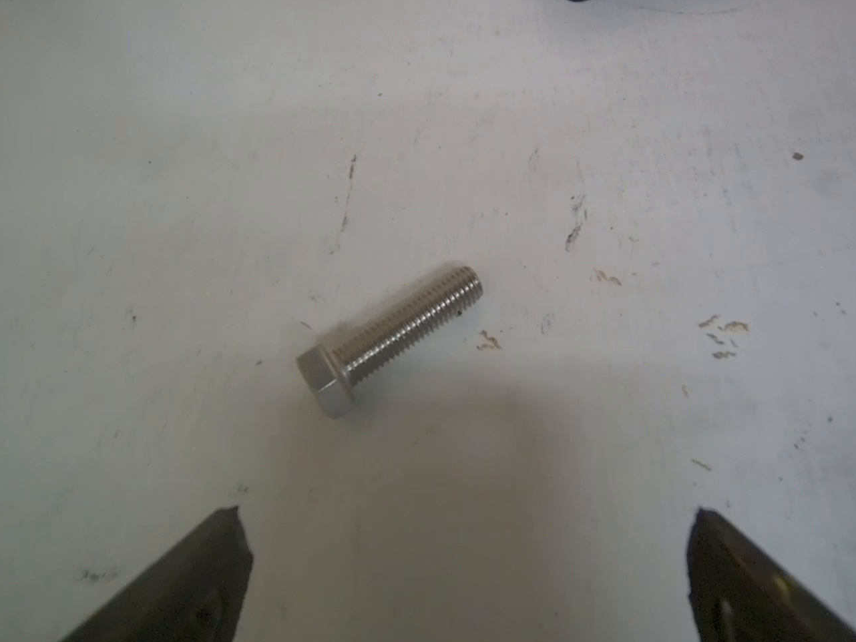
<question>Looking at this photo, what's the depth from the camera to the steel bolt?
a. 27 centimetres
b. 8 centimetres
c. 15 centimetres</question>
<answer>c.</answer>
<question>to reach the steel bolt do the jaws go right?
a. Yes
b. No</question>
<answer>b.</answer>
